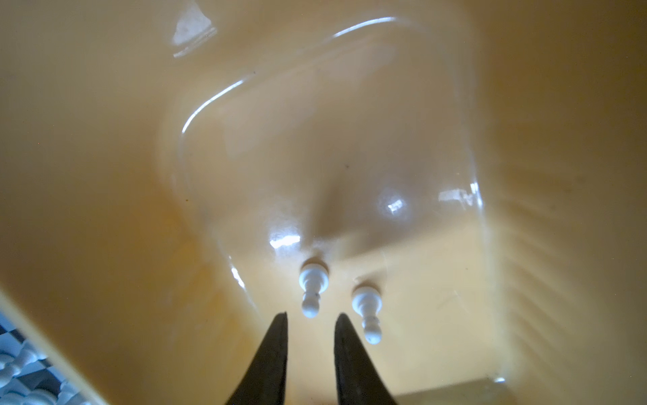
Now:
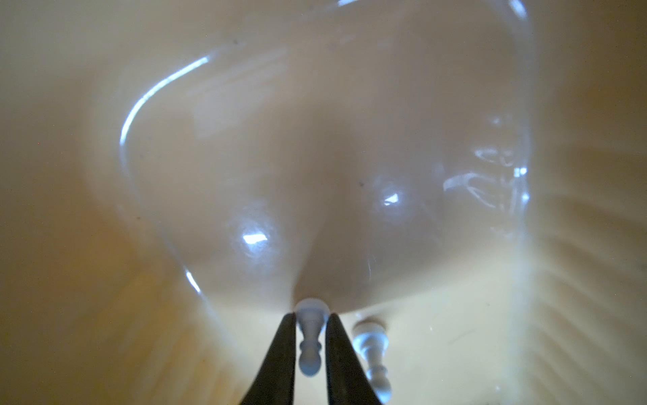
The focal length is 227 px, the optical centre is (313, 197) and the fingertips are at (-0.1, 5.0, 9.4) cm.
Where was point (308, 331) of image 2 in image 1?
[311, 285]
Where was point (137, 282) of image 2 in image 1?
[185, 246]
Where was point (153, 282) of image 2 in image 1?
[195, 249]
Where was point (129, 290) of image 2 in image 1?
[179, 251]
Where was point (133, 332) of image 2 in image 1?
[176, 289]
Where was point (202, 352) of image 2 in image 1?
[229, 309]
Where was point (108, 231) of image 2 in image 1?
[167, 208]
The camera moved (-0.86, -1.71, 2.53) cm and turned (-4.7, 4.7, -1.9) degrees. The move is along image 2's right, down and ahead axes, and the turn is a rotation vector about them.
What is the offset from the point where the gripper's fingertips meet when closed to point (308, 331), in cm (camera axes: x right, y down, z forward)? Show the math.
Match in image 1: (311, 285)
Lens distortion: small
Without the rotation = (311, 285) rotated by (4.7, -4.7, 1.9) degrees = (290, 264)
Disparity in y = 264 - 331 = -67 px
Pixels from centre = 264 - 197 = 67 px
Depth = (focal length · move down - pixels from centre · move ahead) / disparity = (227 · (-1.71) - 67 · 2.53) / (-67) = (-388.17 - 169.51) / (-67) = -557.68 / (-67) = 8.3 cm
Right of the camera ≈ -0.2 cm
Down from the camera ≈ 4.6 cm
From the fingertips = (right, down, depth) - fingertips = (-0.2, 4.6, 8.3) - (-0.1, 5.0, 9.4) = (-0.1, -0.4, -1.1) cm
If I closed now, would that point be between the fingertips? yes
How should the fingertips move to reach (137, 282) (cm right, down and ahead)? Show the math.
Match in image 1: (185, 246)
Lens distortion: small
Without the rotation = (185, 246) rotated by (4.7, -4.7, 1.9) degrees = (160, 224)
Disparity in y = 224 - 282 = -58 px
Pixels from centre = 224 - 197 = 27 px
Depth = (focal length · move down - pixels from centre · move ahead) / disparity = (227 · (-1.71) - 27 · 2.53) / (-58) = (-388.17 - 68.31) / (-58) = -456.48 / (-58) = 7.9 cm
Right of the camera = (x - centre x) · depth / focal length = (137 - 313) · 7.9 / 227 = -6.1 cm
Down from the camera = (y - centre y) · depth / focal length = (282 - 197) · 7.9 / 227 = 3.0 cm
From the fingertips = (right, down, depth) - fingertips = (-6.1, 3.0, 7.9) - (-0.1, 5.0, 9.4) = (-6.0, -2.0, -1.5) cm
If I closed now, would that point be between the fingertips? no
